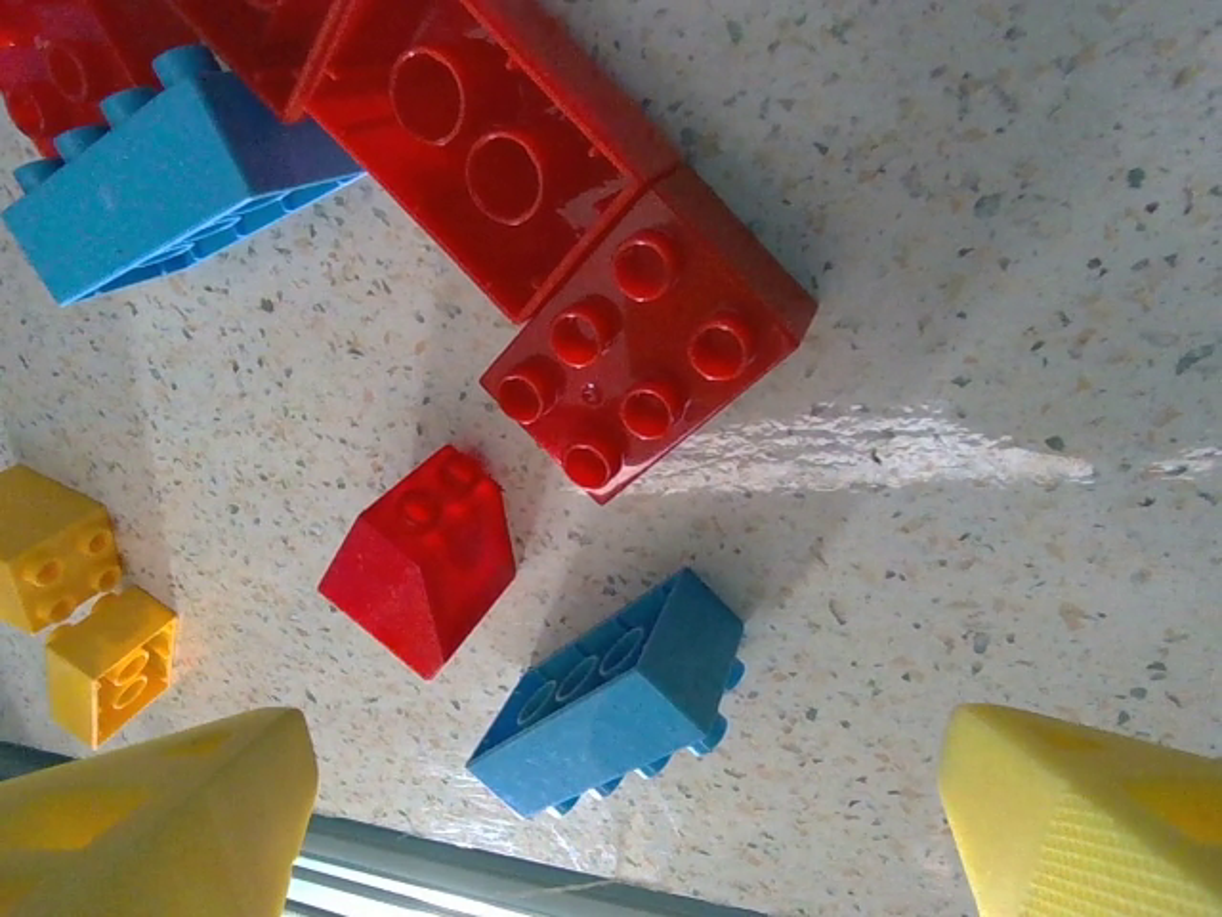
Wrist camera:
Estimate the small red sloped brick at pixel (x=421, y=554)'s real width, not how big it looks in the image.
4.2 cm

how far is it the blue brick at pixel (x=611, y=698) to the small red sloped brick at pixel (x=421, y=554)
4.6 cm

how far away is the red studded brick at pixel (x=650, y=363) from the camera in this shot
11.7 cm

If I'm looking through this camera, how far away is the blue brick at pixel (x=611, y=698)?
14.1 cm

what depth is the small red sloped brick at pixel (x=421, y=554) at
14.6 cm

